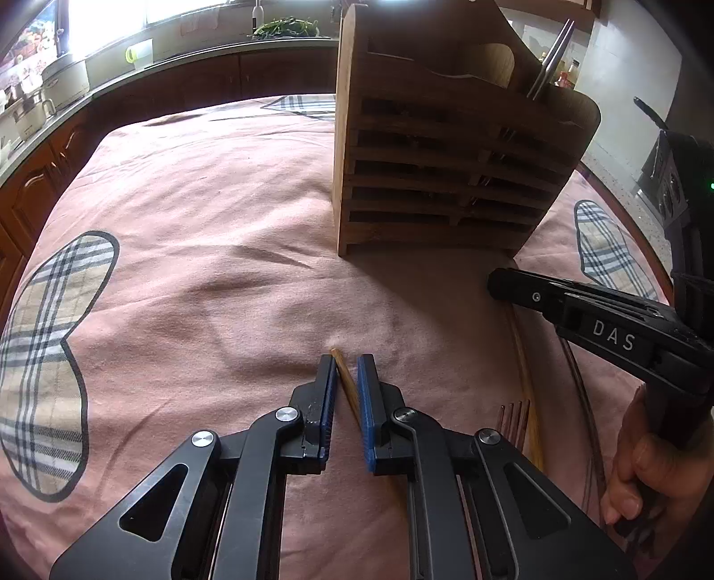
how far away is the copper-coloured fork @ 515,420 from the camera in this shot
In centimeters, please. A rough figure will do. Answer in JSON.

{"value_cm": 11}

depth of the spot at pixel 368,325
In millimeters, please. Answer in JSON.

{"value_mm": 139}

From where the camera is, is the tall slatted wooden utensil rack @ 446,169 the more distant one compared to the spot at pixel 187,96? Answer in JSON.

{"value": false}

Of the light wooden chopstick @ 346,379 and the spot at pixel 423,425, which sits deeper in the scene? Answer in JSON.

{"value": "light wooden chopstick @ 346,379"}

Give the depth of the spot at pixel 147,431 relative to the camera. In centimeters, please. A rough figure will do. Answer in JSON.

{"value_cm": 9}

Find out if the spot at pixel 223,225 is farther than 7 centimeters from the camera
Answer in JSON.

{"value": true}

